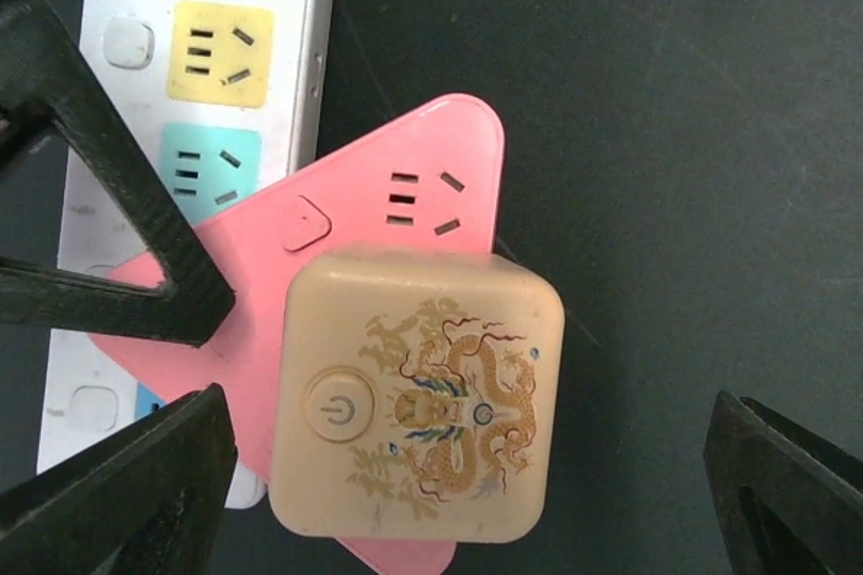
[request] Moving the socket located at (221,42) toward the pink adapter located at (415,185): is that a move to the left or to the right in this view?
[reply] right
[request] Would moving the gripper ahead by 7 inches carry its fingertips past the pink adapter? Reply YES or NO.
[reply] YES.
